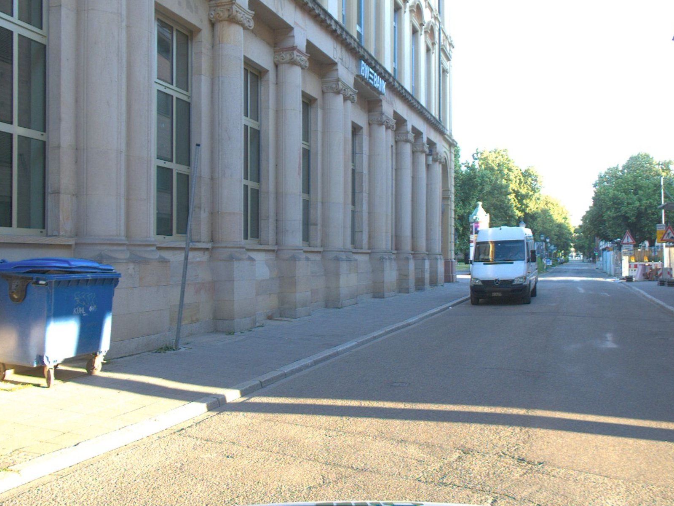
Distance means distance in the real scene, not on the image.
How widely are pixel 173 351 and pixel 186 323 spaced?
1.43 metres

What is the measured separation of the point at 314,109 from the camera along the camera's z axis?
1835cm

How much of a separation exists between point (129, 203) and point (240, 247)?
10.6 feet

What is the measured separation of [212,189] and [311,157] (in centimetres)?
586

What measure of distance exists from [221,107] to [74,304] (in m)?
6.11

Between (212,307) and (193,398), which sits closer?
(193,398)

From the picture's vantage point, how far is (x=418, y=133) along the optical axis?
94.1ft

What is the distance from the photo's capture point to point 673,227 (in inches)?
1310

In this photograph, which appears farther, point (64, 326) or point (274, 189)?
point (274, 189)

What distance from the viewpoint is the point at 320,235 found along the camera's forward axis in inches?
724

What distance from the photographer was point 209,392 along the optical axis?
7858mm

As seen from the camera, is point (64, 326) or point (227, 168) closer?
point (64, 326)

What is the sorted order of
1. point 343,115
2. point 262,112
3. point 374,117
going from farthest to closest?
point 374,117 > point 343,115 > point 262,112

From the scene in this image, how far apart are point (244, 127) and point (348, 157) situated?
21.1 feet

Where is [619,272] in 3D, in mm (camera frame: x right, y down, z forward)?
(21395, 1400, 51601)

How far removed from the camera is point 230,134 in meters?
12.9

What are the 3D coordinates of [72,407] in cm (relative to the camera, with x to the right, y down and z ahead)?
(-267, 149, 688)

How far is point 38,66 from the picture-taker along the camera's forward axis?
364 inches

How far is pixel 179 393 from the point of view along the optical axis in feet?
25.4

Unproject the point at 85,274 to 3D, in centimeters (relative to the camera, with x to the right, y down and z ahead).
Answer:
(-295, 24, 799)

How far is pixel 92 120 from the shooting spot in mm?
9342

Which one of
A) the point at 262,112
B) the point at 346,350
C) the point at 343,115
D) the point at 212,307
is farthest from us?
the point at 343,115

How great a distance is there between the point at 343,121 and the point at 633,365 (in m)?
11.1
